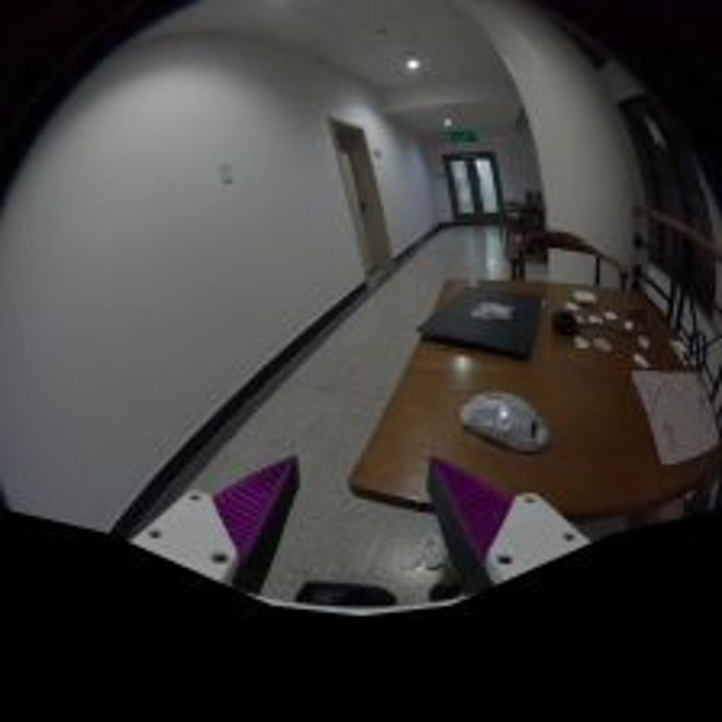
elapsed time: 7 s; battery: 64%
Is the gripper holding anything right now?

No, nothing.

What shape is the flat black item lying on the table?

It is roughly rectangular and flat.

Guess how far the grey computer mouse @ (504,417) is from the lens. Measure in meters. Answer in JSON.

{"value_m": 0.31}

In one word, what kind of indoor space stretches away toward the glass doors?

Hallway

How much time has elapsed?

7 seconds

